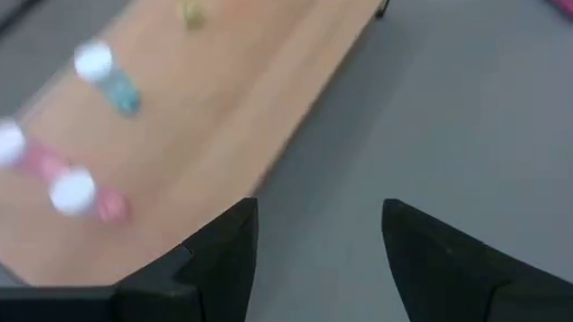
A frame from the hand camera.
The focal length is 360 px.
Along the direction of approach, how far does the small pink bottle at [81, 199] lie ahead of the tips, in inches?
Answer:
3.7 inches
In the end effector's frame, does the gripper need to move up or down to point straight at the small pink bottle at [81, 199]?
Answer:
down
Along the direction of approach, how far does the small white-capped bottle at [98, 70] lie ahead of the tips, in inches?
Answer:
6.1 inches
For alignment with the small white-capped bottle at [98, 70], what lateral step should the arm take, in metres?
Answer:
0.143 metres to the left
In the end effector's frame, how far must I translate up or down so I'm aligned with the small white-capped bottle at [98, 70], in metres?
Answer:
0.025 metres up
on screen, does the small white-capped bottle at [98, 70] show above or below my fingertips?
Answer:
above
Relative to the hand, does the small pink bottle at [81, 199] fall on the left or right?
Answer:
left
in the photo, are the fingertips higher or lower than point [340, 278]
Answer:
higher
